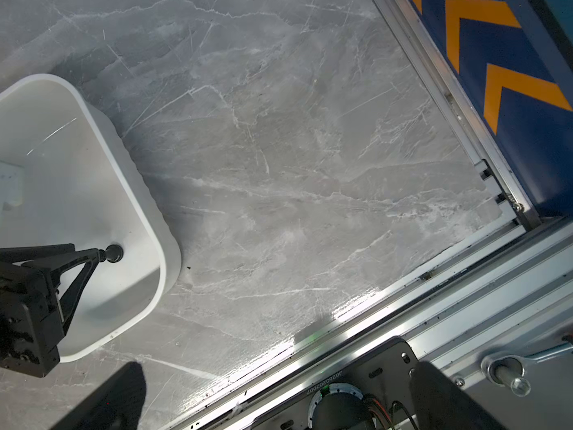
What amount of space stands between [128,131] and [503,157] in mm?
451

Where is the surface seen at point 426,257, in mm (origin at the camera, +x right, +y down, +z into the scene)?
(150, 43, 302)

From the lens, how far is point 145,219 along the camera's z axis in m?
0.248

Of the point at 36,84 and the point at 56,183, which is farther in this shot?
the point at 56,183

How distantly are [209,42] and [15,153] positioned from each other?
25.6cm

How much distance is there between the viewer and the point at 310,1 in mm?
311

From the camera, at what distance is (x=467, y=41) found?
31.1 centimetres

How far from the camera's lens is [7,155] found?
0.304 m

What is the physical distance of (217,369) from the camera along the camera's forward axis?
310mm

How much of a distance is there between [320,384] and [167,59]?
381 millimetres

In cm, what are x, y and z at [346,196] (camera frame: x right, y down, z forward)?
(6.5, -1.9, 30.6)

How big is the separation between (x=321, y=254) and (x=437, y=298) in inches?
5.31

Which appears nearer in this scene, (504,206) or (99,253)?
(99,253)

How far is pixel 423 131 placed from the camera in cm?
30.3

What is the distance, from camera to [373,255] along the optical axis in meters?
0.304

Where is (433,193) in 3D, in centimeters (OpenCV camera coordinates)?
(15.7, -2.1, 30.2)

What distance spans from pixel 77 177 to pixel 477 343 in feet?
1.572

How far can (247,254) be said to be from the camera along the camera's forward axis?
1.016 feet

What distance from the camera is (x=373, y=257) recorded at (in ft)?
0.996

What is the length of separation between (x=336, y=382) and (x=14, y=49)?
52.4 centimetres
